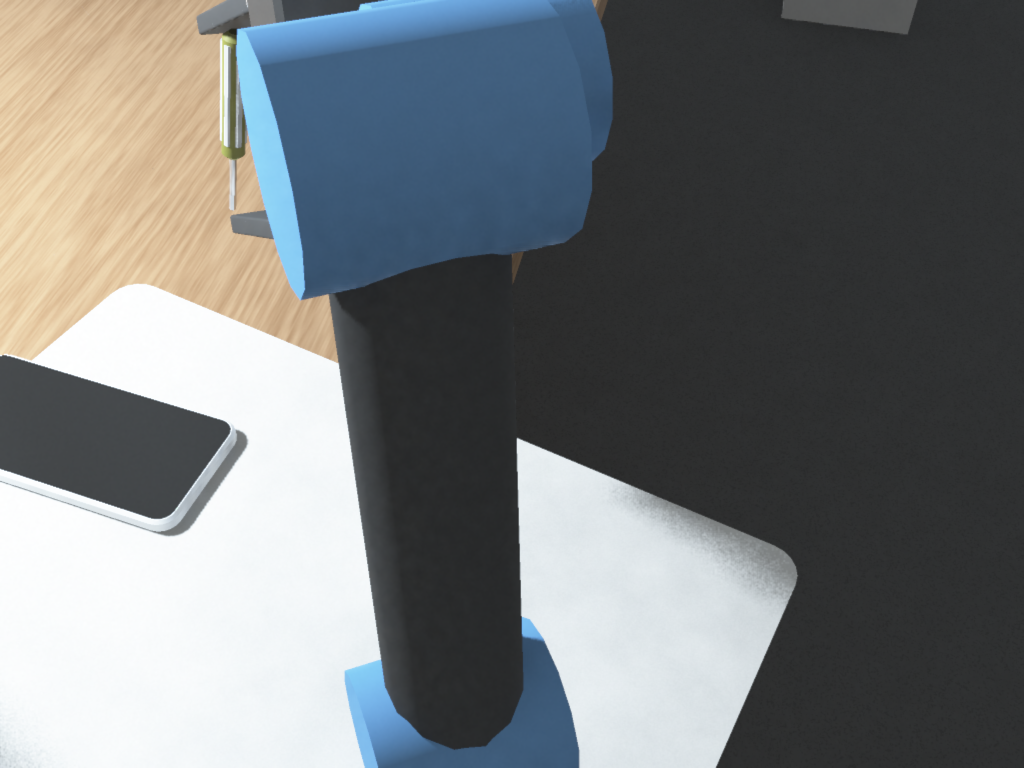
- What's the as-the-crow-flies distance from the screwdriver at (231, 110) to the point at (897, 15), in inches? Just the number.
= 75.9
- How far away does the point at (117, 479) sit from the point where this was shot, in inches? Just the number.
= 22.1
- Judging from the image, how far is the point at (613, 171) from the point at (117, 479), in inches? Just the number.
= 56.4
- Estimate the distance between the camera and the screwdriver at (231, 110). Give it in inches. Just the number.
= 22.6
